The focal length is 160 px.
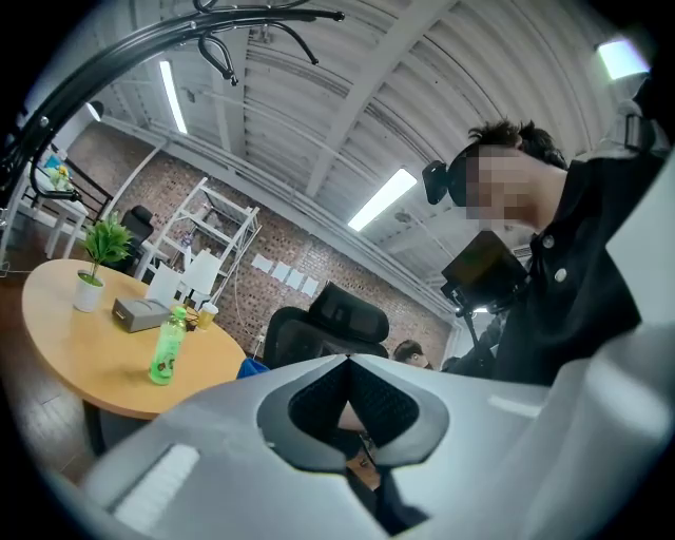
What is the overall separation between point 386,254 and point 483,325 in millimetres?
3357

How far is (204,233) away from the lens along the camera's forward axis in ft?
6.846

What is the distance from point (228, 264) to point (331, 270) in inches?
69.99

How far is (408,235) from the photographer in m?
2.479

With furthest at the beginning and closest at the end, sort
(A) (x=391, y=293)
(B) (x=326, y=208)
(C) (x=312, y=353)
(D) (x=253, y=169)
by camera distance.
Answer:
(A) (x=391, y=293) > (B) (x=326, y=208) > (D) (x=253, y=169) > (C) (x=312, y=353)

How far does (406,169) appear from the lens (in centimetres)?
113.3

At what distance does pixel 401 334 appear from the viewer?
11.060 ft

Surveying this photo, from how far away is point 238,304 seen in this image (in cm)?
225.3

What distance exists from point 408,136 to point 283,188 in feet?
6.484

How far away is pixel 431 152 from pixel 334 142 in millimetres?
1052

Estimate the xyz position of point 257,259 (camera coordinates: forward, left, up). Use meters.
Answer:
(2.451, 1.406, 0.222)

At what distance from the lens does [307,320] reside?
1.651 ft

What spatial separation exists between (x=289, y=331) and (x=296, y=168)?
2.741 m

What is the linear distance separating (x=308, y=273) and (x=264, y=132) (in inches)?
95.13

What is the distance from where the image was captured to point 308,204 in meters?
2.473

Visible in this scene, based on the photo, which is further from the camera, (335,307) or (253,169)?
(253,169)

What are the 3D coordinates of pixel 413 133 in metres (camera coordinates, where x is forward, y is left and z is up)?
(1.226, -0.719, 1.420)

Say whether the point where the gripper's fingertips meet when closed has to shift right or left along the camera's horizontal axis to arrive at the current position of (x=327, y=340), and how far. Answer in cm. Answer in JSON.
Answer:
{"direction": "left", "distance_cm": 6.2}

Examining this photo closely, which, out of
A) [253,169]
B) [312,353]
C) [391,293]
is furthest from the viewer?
[391,293]

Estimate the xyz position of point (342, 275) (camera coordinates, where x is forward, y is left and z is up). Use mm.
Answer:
(2976, 12, -47)

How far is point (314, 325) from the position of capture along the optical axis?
516mm

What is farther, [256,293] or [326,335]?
[256,293]

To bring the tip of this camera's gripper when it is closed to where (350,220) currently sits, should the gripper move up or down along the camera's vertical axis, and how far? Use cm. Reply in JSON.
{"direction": "up", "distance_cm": 76.0}

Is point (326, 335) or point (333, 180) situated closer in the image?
point (326, 335)

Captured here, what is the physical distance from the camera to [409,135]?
1268 mm

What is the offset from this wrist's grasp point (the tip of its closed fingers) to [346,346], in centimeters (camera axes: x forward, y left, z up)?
(45.9, -0.5, -22.2)

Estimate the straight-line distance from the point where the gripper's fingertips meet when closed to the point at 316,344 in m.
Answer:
0.446
